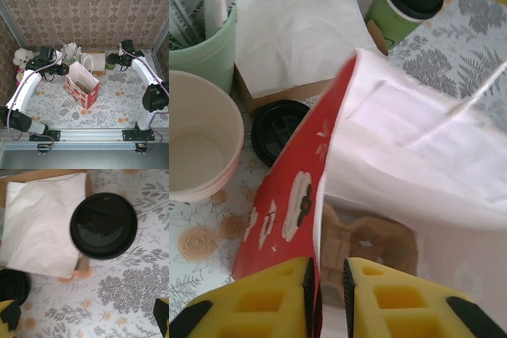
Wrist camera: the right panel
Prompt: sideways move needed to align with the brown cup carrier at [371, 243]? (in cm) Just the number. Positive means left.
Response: -5.7

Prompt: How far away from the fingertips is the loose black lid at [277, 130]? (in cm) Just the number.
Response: 27.6

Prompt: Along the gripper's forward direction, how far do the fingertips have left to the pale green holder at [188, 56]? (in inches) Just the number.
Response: 5.9

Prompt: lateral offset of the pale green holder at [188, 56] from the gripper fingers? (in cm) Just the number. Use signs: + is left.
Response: 10.4

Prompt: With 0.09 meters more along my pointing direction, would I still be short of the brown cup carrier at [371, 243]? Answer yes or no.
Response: Yes

